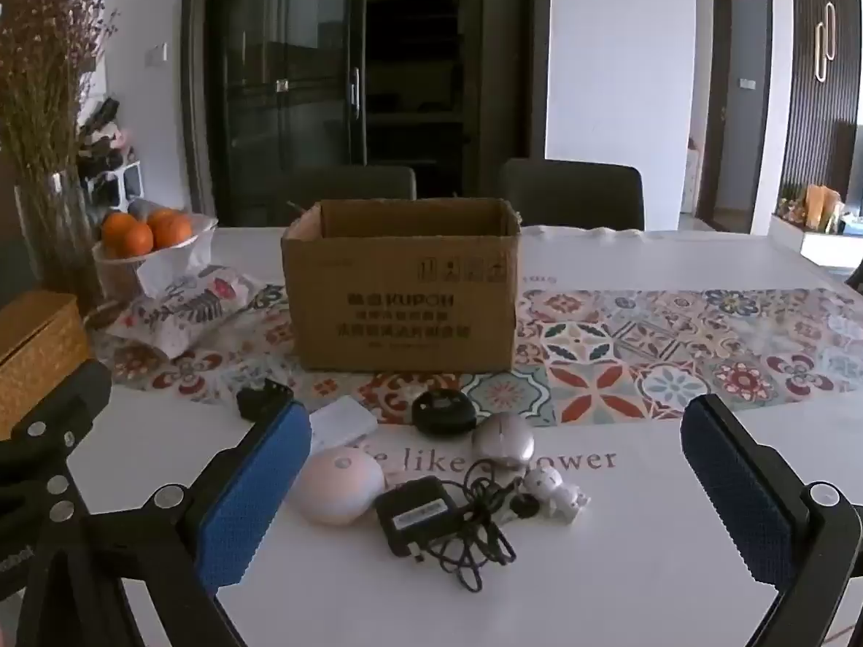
I'm about to grab the black disc near (444, 411). How wide is it (centimeters)? 5.8 centimetres
Kindly provide the distance between the black adapter near (416, 513) and the black disc near (444, 411). In centimeters, please. 11.6 centimetres
What's the length of the vector from the open carton near (404, 283) to the patterned runner near (670, 352) (centimeters)? 32.3 centimetres
Find the depth of the silver mouse near (504, 440). In centimeters, please. 34.2 centimetres
Between the black disc near (444, 411) and the patterned runner near (670, 352), what's closest to the camera? The black disc
